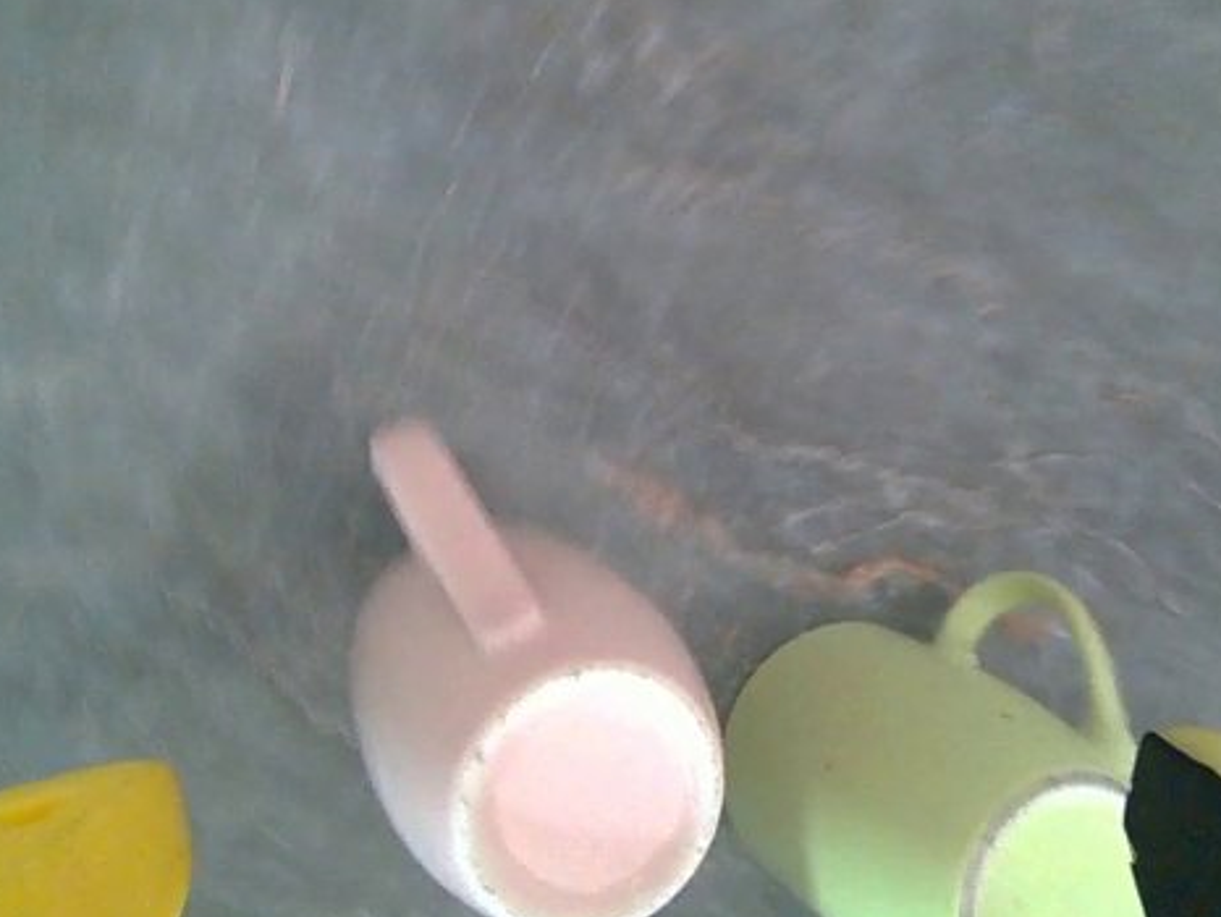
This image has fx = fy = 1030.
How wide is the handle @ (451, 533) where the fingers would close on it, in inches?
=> 0.7 inches
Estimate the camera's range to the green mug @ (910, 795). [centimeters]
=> 23.8 centimeters
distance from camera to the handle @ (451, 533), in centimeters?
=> 22.0 centimeters
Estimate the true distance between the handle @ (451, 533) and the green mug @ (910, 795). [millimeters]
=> 122 millimeters
